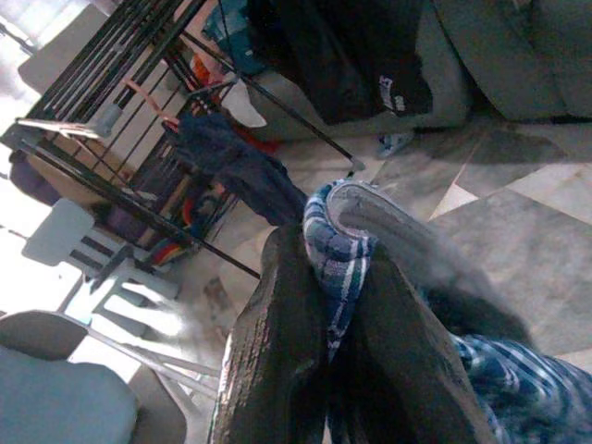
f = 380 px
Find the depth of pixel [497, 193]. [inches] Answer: 38.2 inches
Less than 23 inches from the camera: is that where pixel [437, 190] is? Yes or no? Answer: No
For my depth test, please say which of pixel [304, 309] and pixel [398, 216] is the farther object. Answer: Pixel [398, 216]
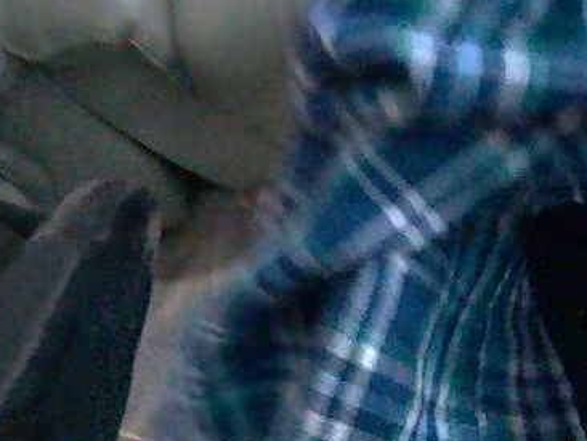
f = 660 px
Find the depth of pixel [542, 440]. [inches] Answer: 3.9 inches
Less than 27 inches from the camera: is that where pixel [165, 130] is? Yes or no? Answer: No
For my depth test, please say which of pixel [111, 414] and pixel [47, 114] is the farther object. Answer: Pixel [47, 114]
